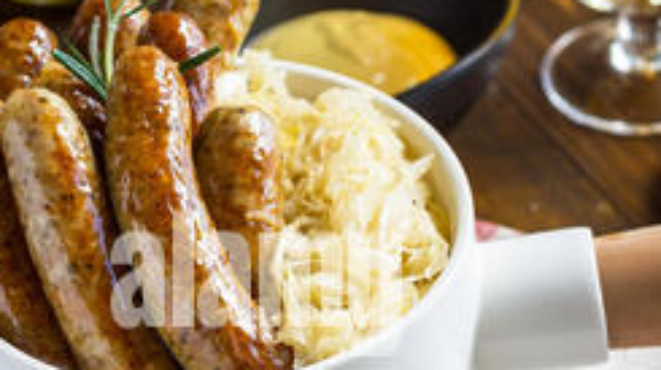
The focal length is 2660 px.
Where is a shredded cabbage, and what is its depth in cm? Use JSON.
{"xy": [343, 214], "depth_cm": 80.9}
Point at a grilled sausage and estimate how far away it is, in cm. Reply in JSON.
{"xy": [179, 230], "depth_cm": 74.7}
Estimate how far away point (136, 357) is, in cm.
75.6
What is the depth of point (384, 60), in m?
0.982
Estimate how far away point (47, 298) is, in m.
0.768
